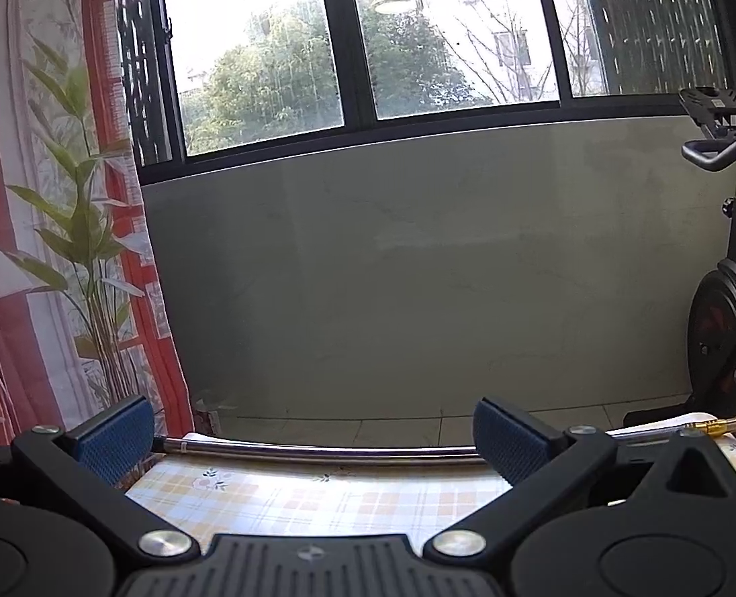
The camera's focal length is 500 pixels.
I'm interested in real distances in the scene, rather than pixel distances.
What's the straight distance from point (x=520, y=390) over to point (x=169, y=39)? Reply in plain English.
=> A string stretched from point (x=520, y=390) to point (x=169, y=39) would measure 194 cm.
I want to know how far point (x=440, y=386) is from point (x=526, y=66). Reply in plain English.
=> Straight-line distance, point (x=440, y=386) to point (x=526, y=66): 116 cm.
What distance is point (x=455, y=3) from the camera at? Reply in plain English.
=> The depth of point (x=455, y=3) is 153 cm.
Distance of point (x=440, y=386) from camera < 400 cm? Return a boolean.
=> True
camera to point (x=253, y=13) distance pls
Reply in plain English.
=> From where the picture was taken, point (x=253, y=13) is about 167 cm away.
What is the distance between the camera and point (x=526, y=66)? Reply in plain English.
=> The distance between the lens and point (x=526, y=66) is 154 cm.
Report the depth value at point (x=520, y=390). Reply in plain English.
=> Point (x=520, y=390) lies at roughly 170 cm from the camera.
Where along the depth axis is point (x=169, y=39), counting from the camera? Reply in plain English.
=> The camera's distance to point (x=169, y=39) comes out to 175 cm.
